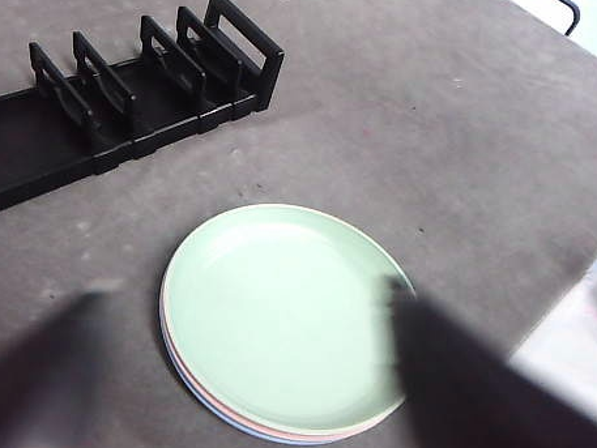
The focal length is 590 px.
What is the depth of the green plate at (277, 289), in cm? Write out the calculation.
Physical size ≈ 18.9 cm
Edge pixels: (275, 427), (293, 207)
Size in the image = sqrt((293 - 275)^2 + (427 - 207)^2) = 221 px
Depth = focal length * physical size / size in the image = 590 * 18.9 / 221 = 50.5 cm
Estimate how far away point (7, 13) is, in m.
0.67
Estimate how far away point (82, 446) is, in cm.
39.1
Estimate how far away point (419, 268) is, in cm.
55.3
